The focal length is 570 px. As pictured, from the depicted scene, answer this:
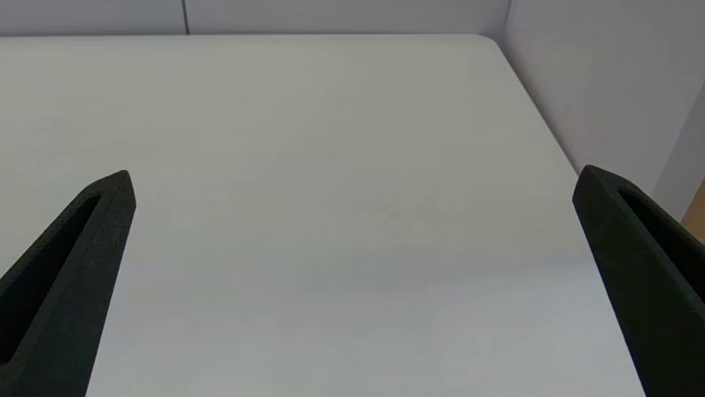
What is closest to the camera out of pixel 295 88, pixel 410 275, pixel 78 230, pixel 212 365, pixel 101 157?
pixel 78 230

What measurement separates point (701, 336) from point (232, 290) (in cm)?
29.7

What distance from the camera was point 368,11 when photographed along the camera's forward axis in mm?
664

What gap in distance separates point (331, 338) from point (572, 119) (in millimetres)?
294

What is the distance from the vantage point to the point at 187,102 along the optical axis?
54.0 cm

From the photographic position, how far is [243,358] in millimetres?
313

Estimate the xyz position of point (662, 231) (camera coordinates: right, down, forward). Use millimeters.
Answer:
(55, 6, 107)

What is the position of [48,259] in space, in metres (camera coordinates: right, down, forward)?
(-0.052, 0.010, 0.092)

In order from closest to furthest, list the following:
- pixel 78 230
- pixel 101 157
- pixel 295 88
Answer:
pixel 78 230, pixel 101 157, pixel 295 88

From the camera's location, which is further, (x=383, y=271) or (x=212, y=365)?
(x=383, y=271)

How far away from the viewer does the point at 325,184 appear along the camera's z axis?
0.445 meters

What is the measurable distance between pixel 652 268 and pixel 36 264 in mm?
103

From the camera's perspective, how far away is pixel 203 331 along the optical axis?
0.326m

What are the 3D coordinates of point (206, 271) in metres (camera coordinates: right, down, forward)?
(-0.095, 0.048, 0.364)

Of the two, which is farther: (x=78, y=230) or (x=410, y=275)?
(x=410, y=275)

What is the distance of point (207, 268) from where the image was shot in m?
0.367

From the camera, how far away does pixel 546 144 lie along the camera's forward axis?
1.647 ft

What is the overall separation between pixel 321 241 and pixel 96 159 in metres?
0.214

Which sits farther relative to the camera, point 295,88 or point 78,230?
point 295,88

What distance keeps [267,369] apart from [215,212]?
0.144m

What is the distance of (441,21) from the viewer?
67.8cm

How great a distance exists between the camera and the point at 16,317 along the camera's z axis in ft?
0.272

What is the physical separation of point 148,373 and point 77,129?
0.286m
